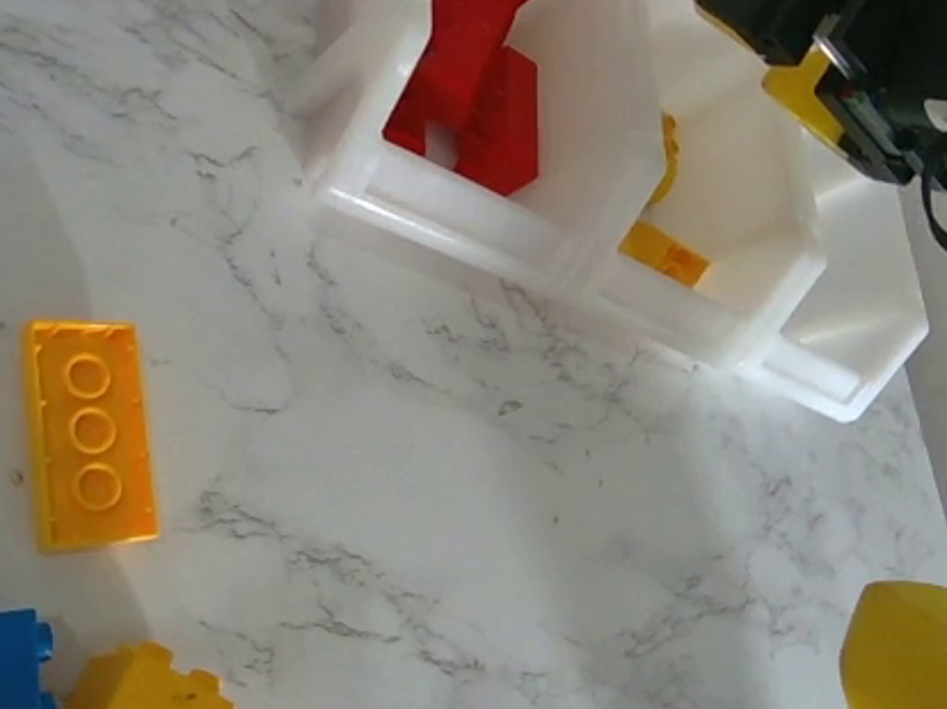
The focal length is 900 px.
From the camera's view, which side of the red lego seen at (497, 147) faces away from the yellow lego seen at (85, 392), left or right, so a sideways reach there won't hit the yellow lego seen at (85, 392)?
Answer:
right
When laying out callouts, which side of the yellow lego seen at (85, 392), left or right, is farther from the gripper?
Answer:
left
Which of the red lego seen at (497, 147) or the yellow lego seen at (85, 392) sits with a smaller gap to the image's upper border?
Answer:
the red lego
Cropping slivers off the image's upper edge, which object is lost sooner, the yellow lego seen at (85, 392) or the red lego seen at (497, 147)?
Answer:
the red lego
